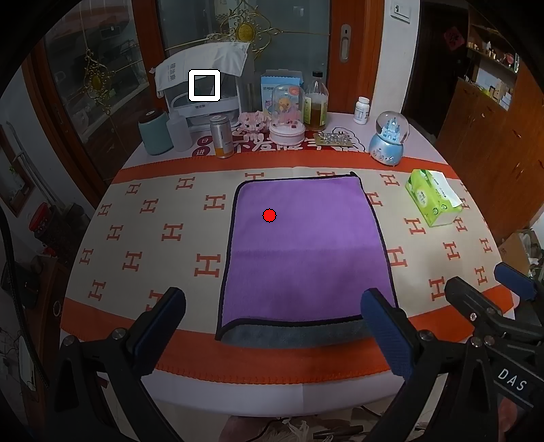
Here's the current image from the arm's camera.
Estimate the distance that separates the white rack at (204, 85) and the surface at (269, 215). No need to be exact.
approx 488 mm
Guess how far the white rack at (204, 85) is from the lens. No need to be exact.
Its depth is about 519 mm.
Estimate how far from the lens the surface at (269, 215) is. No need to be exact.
Roughly 406 mm.
